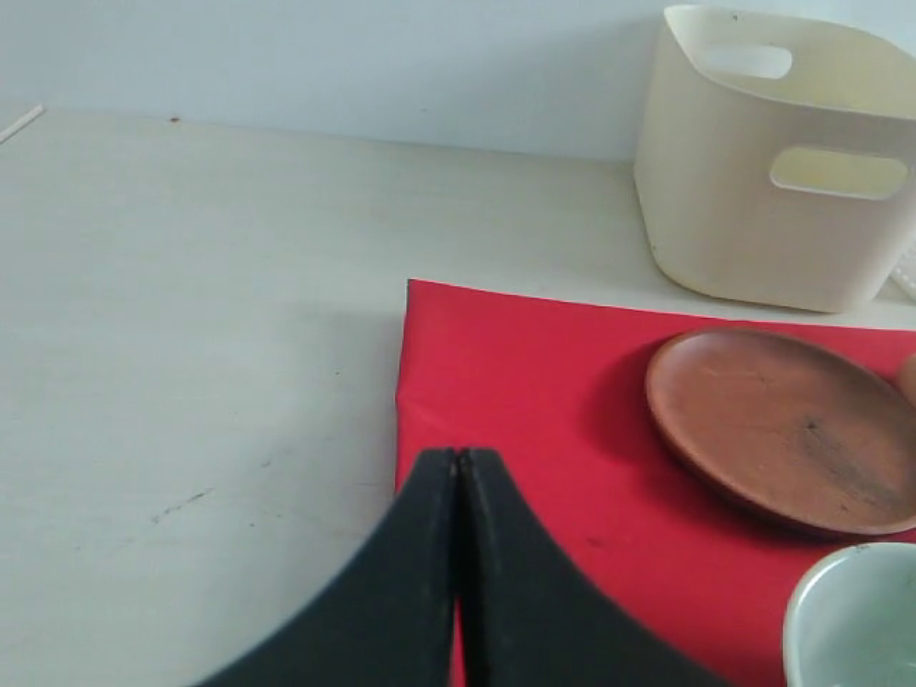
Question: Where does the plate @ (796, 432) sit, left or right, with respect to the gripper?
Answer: Right.

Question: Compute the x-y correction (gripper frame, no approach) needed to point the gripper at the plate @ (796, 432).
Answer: 0.174 m right / 0.115 m down.

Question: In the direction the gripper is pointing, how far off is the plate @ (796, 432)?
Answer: 0.220 m.

